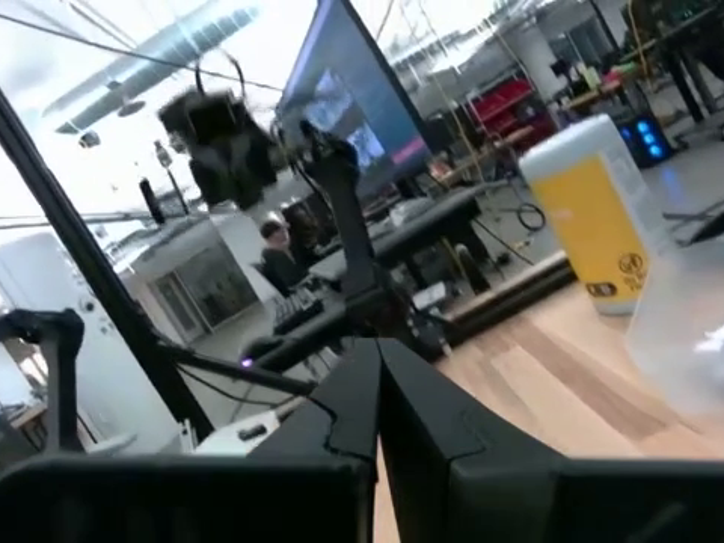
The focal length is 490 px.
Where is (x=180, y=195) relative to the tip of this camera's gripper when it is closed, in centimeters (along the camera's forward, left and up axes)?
(37.6, 18.9, 9.7)

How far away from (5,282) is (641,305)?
4795 mm

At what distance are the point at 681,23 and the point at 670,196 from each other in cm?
182.9

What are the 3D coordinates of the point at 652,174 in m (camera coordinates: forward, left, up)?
(4.684, -2.680, 0.901)

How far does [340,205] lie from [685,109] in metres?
5.533

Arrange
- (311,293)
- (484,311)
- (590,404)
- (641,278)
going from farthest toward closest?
(311,293) → (484,311) → (641,278) → (590,404)

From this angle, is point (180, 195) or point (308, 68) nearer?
point (180, 195)

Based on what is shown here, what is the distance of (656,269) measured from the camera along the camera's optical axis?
1.639 feet

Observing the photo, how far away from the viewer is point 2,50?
311.4 cm

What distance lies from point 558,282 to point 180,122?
0.591m

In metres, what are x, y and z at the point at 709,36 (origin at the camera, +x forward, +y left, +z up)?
(4.443, -3.022, 2.046)

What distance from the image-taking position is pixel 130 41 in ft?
12.086

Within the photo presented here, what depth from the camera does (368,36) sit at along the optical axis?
3.349ft

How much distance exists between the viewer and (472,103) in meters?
5.560

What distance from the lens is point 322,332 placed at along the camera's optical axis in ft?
3.850

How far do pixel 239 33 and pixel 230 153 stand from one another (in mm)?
4083

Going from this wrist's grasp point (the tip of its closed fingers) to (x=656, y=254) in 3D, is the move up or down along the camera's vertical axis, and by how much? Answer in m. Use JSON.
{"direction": "up", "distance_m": 0.038}

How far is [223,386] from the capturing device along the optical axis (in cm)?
83.7

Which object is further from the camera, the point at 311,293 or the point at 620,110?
the point at 620,110

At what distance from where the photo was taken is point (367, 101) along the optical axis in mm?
1142

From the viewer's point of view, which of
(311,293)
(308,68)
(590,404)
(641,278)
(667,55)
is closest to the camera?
(590,404)

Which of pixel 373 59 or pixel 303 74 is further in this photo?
pixel 303 74

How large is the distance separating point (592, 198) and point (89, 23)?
13.145 feet

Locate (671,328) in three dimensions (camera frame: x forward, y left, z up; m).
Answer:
(0.459, -0.281, -0.051)

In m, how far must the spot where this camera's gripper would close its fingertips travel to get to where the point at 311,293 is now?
1.334

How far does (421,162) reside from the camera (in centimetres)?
110.2

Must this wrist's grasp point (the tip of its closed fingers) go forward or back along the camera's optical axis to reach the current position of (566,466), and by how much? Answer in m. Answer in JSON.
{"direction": "back", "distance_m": 0.073}
